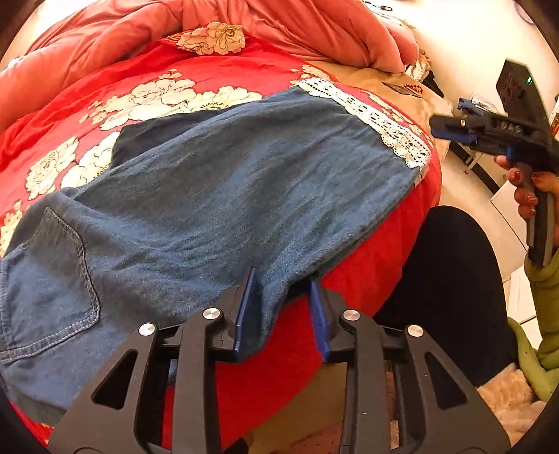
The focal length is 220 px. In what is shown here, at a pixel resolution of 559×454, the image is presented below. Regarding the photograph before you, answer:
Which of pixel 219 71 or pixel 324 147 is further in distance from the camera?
pixel 219 71

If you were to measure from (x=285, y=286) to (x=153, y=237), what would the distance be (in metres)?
0.085

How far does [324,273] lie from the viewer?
0.128m

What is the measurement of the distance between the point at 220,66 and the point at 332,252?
421 millimetres

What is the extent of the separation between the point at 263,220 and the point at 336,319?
79 millimetres

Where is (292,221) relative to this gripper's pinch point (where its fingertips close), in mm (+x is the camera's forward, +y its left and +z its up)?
(10, -9, 36)

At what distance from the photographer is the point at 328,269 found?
13.1 centimetres

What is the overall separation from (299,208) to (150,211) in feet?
0.335

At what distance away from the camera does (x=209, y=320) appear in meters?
0.073

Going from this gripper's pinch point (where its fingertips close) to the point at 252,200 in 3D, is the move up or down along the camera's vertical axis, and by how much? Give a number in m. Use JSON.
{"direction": "up", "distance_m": 0.050}

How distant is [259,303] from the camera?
108 mm

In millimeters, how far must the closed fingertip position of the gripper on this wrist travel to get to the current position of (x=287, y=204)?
51

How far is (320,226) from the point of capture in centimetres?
13.9

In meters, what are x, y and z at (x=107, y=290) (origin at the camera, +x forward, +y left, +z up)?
(0.088, 0.097, -0.038)

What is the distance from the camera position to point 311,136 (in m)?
0.188

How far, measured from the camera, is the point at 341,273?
13.5 cm

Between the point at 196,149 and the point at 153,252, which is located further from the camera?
the point at 196,149

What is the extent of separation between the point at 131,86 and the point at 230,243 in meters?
0.407

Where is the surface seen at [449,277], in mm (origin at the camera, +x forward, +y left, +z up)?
(162, -172, -54)

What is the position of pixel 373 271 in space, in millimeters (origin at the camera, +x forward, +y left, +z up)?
(147, -70, -36)

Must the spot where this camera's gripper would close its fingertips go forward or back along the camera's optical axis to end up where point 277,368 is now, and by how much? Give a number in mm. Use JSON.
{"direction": "back", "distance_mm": 26}

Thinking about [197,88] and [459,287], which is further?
[197,88]

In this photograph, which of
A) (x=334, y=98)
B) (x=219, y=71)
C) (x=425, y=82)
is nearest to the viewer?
(x=334, y=98)

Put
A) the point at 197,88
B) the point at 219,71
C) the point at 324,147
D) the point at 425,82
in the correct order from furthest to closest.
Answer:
the point at 425,82, the point at 219,71, the point at 197,88, the point at 324,147

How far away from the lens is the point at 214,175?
148 millimetres

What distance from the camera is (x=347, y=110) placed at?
0.744 feet

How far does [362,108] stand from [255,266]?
242 millimetres
